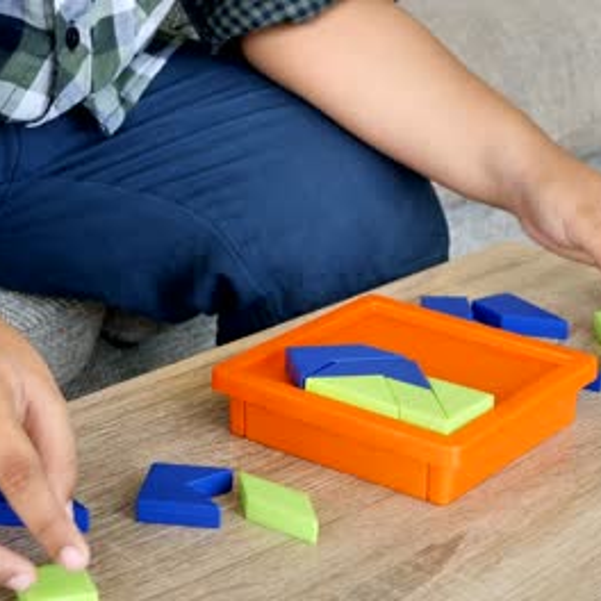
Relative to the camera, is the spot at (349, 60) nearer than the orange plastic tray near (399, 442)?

No

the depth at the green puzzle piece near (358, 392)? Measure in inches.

37.7

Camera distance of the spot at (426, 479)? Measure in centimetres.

92.5

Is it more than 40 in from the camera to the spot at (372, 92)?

Yes

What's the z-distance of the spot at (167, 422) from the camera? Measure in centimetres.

98.6

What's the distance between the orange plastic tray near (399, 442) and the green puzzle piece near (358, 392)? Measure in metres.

0.039

